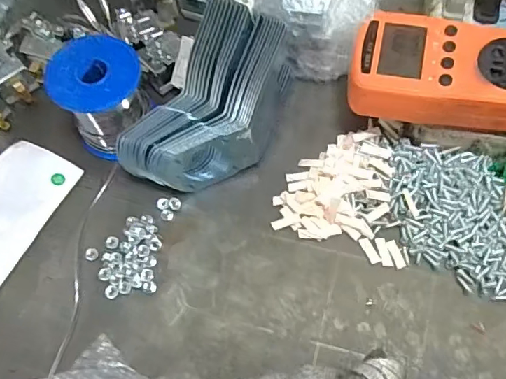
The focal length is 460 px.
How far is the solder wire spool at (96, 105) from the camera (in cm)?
33.7
